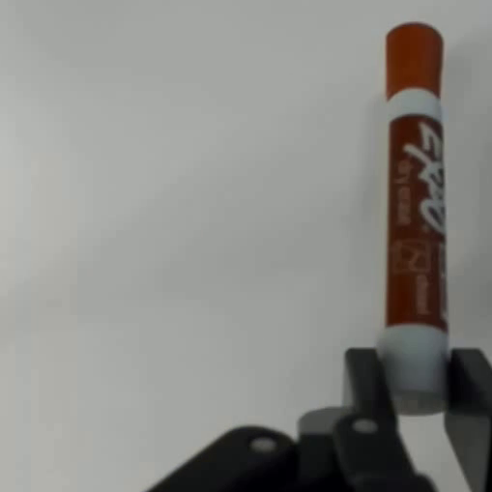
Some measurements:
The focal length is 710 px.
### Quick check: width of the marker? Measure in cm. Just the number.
1.5

